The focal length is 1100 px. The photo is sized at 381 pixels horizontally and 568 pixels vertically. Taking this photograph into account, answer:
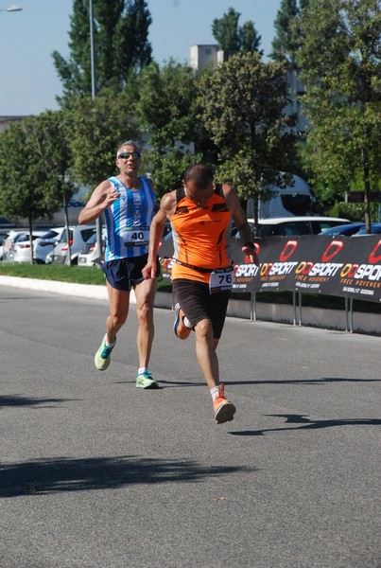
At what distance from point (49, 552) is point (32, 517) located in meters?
0.62

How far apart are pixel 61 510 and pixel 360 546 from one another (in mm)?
1565

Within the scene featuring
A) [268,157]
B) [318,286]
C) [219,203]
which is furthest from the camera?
[268,157]

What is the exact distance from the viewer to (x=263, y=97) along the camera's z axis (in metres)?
27.2

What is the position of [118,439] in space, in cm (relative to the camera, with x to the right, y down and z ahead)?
(-49, 105, 744)

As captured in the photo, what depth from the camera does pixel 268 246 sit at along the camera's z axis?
670 inches

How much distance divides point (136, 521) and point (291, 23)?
62.6 feet

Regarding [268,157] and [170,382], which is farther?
[268,157]

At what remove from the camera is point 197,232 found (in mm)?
8062

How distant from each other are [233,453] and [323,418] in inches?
58.8

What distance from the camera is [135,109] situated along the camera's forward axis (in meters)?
31.3

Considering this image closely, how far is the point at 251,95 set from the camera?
27047 millimetres

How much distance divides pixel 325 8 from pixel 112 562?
18849 mm

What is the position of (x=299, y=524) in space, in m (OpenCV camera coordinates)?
(0.52, 1.15, 5.24)

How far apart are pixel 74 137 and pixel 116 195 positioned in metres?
25.9

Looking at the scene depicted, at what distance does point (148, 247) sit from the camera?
9.50 meters

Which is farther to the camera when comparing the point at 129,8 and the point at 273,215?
the point at 129,8

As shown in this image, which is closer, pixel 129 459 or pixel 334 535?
pixel 334 535

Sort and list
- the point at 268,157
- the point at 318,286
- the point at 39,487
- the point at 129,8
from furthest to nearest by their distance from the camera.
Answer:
the point at 129,8, the point at 268,157, the point at 318,286, the point at 39,487

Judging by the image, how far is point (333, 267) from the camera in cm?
1539

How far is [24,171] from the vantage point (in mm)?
37156

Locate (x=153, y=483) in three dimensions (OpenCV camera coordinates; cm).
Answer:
(-21, 111, 614)

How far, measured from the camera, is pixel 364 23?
21.6m
